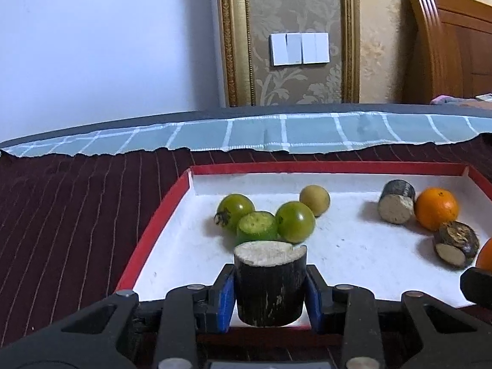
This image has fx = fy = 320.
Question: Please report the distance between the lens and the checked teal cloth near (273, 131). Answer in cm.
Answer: 50.6 centimeters.

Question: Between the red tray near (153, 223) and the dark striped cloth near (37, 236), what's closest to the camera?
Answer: The red tray.

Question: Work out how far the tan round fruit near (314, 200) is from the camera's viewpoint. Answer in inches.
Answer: 11.3 inches.

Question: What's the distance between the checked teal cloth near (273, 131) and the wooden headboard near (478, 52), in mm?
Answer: 1038 millimeters.

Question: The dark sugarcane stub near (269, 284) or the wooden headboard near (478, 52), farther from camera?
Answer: The wooden headboard.

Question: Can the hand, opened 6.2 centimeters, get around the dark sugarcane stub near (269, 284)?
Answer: Yep.

